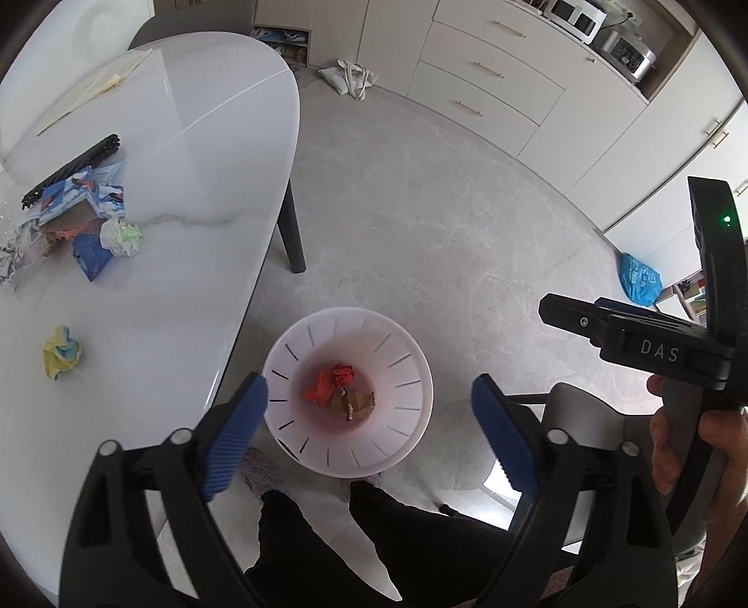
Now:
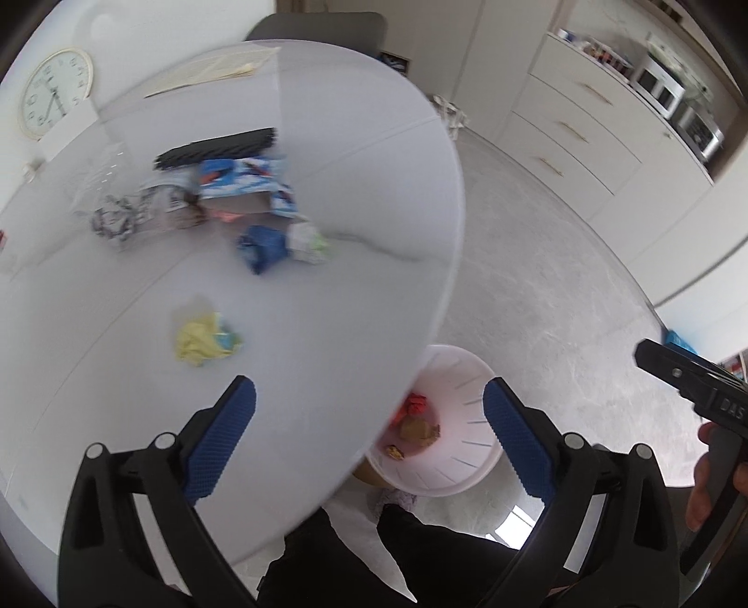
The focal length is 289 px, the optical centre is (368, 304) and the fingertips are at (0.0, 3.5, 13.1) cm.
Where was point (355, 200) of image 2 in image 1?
[174, 179]
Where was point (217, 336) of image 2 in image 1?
[61, 348]
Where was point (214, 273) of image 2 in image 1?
[67, 290]
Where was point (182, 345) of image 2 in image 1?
[46, 363]
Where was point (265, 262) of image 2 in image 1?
[92, 268]
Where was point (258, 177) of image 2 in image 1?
[79, 190]
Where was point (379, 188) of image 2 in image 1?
[200, 159]
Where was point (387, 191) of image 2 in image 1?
[207, 159]
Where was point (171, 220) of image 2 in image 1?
[35, 251]
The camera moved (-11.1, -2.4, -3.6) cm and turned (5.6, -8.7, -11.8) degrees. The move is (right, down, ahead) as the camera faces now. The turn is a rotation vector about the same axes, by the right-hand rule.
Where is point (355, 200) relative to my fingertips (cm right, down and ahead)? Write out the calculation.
Same point in image 1: (174, 179)
Lens distortion: too large to triangulate
Depth ~ 28.7 cm
Right of the camera ~ -1.4 cm
Down from the camera ~ -10.8 cm
Offset = (right, down, depth) - fingertips = (-1.4, -10.8, 28.7) - (0.0, 3.5, 13.1) = (-1.4, -14.3, 15.6) cm
Between the fingers? no
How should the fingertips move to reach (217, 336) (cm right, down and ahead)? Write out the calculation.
Same point in image 1: (61, 348)
Lens distortion: too large to triangulate
Depth ~ 19.4 cm
Right of the camera ~ -11.3 cm
Down from the camera ~ 2.3 cm
Offset = (right, down, depth) - fingertips = (-11.3, 2.3, 19.4) - (0.0, 3.5, 13.1) = (-11.3, -1.2, 6.3) cm
Between the fingers? no
